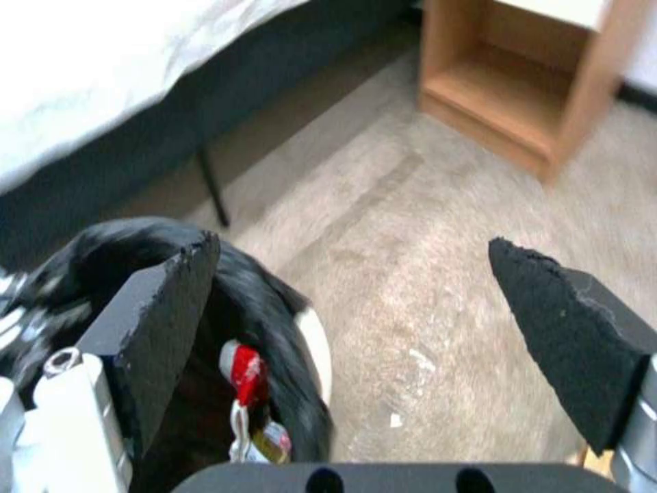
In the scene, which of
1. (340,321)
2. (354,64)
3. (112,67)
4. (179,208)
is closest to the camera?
(112,67)

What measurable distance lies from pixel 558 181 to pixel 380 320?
20.61 inches

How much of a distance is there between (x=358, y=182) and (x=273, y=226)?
24.3 cm

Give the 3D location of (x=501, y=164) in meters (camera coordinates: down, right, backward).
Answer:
(-0.164, 0.449, -0.857)

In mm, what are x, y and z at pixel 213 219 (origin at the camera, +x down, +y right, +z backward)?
(-60, -312, -899)

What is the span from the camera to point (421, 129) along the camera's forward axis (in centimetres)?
97.9

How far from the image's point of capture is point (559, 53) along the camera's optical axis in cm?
93.6

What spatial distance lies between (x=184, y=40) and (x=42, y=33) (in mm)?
187

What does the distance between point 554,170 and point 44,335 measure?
3.154ft

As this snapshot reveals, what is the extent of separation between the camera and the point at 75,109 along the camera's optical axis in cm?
47.9

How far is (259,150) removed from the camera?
1.040 metres

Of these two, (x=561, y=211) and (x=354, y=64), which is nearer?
(x=561, y=211)

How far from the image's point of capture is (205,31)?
58.3cm

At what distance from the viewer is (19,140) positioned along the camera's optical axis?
0.453 meters

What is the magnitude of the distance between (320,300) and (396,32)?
101.4 centimetres

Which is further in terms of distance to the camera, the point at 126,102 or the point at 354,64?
the point at 354,64

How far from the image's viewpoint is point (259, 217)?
88.3 centimetres

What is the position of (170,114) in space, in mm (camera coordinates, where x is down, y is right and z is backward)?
(-194, -302, -635)

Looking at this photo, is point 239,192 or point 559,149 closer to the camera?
point 559,149

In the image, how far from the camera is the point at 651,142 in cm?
82.5

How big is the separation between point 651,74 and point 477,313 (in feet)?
2.505

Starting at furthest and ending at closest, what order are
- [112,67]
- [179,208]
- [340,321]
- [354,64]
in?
[354,64]
[179,208]
[340,321]
[112,67]

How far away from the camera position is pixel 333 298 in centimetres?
71.7
